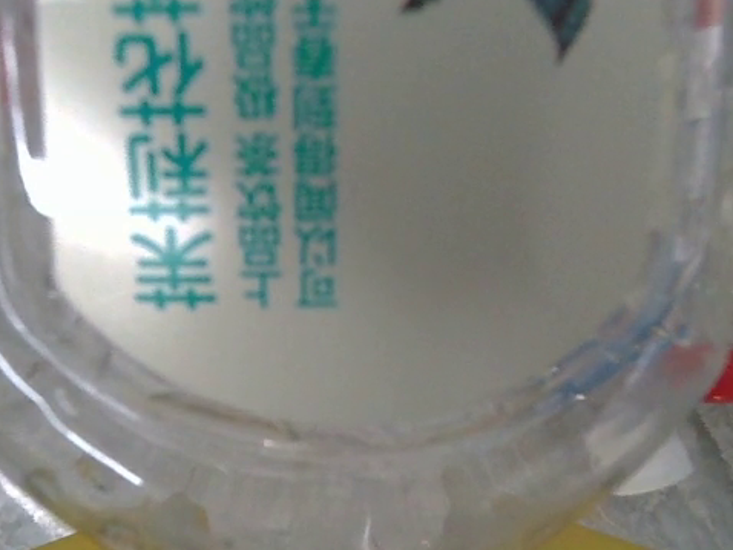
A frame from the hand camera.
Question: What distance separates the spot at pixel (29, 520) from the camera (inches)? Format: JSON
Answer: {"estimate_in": 9.6}

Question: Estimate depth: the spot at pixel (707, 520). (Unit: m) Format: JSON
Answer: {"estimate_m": 0.247}

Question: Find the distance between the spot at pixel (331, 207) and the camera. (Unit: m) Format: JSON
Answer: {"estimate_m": 0.034}

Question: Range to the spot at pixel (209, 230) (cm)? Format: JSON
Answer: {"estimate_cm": 3.4}

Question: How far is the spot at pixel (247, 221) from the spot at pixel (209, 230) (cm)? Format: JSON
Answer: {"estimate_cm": 0.2}

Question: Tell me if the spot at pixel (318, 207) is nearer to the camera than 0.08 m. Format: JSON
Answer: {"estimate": true}

